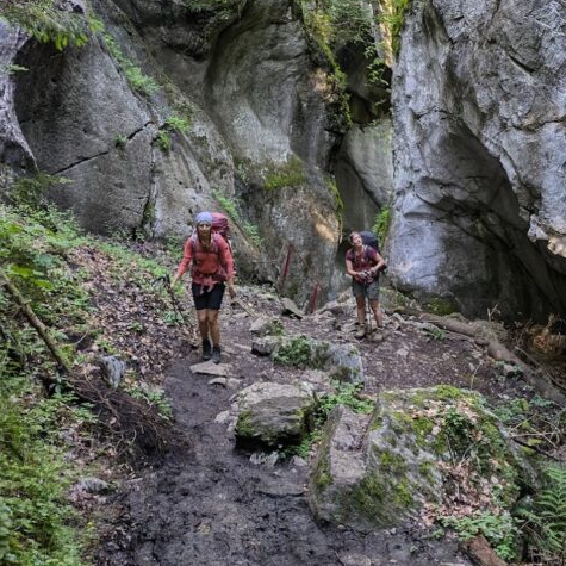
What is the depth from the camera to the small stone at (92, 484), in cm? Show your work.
Opposite edges: (78, 482), (110, 489)
Physical size across the view: about 26.9 cm
Size in pixels = sqrt((110 - 78)^2 + (489 - 482)^2) = 33 px
Focal length: about 670 px
Depth = focal length * physical size / size in pixels = 670 * 26.9 / 33 = 546.2 cm
